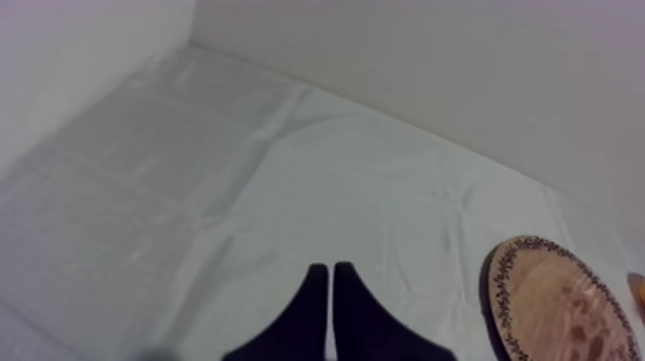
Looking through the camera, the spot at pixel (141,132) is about 0.439m away.
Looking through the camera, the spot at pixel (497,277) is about 0.376m away.
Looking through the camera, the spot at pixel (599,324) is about 0.351m away.
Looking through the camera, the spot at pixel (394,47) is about 0.580m away.
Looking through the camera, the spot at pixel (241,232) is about 0.360m away.
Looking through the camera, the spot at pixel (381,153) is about 0.536m away.
